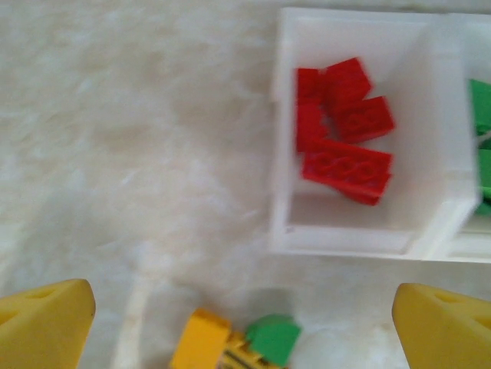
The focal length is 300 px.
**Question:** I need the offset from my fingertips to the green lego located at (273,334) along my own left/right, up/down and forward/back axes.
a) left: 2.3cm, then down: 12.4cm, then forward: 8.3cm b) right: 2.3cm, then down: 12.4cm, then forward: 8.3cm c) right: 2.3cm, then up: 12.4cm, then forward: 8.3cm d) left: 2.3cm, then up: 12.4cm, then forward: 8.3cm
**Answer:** b) right: 2.3cm, then down: 12.4cm, then forward: 8.3cm

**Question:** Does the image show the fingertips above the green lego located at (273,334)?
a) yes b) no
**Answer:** a) yes

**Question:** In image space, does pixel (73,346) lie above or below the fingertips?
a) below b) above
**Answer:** a) below

